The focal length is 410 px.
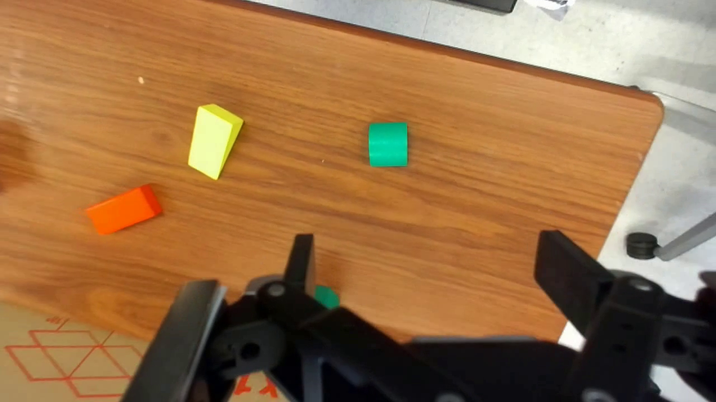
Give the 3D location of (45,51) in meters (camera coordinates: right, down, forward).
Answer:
(-0.270, -0.130, 0.354)

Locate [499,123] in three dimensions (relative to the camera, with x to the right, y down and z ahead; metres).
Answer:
(0.110, -0.063, 0.323)

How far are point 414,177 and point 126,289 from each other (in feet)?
1.02

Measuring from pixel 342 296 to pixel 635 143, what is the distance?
0.894 feet

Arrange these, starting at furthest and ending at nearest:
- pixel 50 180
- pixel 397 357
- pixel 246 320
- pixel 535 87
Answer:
pixel 50 180 → pixel 535 87 → pixel 246 320 → pixel 397 357

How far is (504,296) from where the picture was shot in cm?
36.3

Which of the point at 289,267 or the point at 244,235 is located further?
the point at 244,235

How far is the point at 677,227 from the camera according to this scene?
3.603 ft

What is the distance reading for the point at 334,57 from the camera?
1.062 feet

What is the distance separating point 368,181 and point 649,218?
3.534ft

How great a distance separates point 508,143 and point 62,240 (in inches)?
16.93

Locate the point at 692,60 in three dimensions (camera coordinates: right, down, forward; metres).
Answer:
(0.781, -0.334, 0.964)

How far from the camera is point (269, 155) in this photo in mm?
354

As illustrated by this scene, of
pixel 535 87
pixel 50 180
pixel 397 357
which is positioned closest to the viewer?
pixel 397 357

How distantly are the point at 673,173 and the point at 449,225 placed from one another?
1.02 metres

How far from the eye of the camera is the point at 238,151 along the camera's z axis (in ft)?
1.17

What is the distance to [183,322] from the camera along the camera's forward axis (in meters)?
0.10

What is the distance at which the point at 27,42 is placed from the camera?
0.35 metres

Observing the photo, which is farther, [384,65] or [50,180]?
[50,180]

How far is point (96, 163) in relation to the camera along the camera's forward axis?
1.236 feet

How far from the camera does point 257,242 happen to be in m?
0.38

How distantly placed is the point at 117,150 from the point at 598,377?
1.319 feet

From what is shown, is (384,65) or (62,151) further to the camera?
(62,151)
